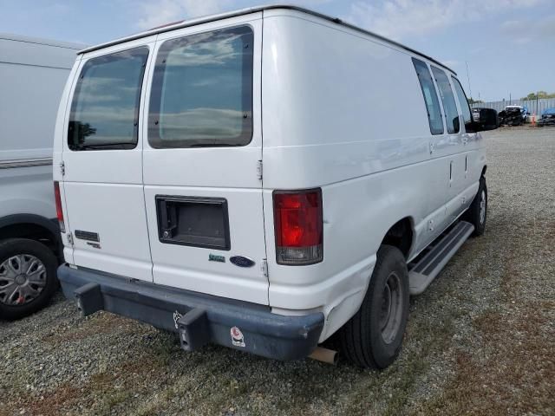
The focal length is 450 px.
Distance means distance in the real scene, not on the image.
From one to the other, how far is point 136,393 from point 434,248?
3.13m

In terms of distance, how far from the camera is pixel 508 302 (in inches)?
157

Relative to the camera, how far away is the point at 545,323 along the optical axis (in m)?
3.57

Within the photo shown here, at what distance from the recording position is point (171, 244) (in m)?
2.63

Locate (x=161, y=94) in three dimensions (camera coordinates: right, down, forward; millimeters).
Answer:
(-674, -659, 2617)

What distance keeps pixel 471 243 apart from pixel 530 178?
19.7ft

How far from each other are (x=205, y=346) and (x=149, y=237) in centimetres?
114

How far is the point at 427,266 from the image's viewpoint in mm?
4035

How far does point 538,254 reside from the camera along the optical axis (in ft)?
17.1

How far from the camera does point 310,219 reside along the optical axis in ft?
7.29

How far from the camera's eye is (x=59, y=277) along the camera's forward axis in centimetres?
317

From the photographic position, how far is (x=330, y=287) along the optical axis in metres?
2.36

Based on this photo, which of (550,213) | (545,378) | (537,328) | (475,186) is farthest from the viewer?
(550,213)

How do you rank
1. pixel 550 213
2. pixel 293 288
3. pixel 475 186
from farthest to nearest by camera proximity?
pixel 550 213 > pixel 475 186 > pixel 293 288

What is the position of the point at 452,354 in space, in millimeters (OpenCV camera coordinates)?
(1242, 1039, 3197)

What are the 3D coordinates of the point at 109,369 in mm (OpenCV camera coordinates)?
(-1191, 1148, 3191)

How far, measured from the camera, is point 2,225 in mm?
3863

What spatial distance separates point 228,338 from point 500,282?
3.20 m

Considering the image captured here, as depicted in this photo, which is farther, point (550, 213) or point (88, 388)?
point (550, 213)

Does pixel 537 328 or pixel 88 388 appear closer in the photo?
pixel 88 388

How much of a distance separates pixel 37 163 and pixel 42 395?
2168mm

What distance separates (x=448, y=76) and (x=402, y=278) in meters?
2.68

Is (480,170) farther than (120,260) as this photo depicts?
Yes
